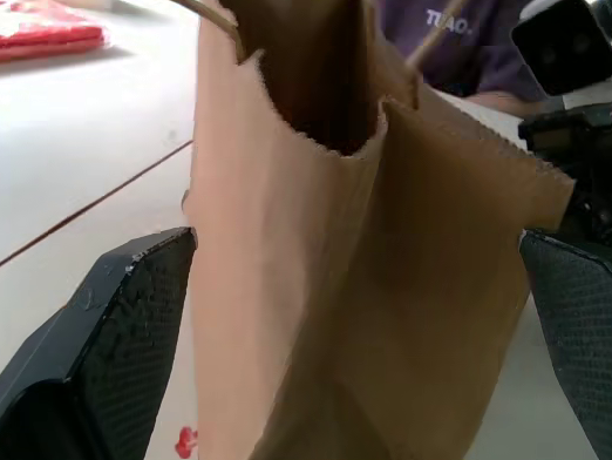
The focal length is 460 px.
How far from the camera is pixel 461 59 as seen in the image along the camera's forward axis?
0.831 m

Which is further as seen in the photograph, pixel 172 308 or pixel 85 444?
pixel 172 308

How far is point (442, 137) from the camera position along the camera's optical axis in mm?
90

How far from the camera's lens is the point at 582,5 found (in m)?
0.189

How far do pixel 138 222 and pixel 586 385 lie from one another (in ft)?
0.817

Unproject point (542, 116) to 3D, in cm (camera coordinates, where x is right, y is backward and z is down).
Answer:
(10.5, -20.2, -5.0)

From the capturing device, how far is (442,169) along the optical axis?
0.094m

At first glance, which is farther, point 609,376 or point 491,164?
point 491,164

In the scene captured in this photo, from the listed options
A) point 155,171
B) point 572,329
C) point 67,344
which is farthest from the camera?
point 155,171

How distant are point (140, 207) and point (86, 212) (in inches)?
1.22

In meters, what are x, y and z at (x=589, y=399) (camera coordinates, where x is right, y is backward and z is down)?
(0.047, -0.077, 0.028)

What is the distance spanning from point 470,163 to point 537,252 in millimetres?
22

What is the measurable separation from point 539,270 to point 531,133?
0.134m

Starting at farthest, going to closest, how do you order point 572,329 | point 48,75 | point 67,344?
1. point 48,75
2. point 572,329
3. point 67,344

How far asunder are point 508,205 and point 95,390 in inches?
3.30

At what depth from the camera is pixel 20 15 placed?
462 mm

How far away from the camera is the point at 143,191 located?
30.2cm

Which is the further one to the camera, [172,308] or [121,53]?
[121,53]

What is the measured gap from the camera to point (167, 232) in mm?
93

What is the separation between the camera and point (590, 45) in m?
0.197

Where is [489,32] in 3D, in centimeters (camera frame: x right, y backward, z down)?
(31.9, -78.9, -34.4)

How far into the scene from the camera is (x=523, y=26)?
0.700 ft

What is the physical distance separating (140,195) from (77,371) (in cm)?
25.6
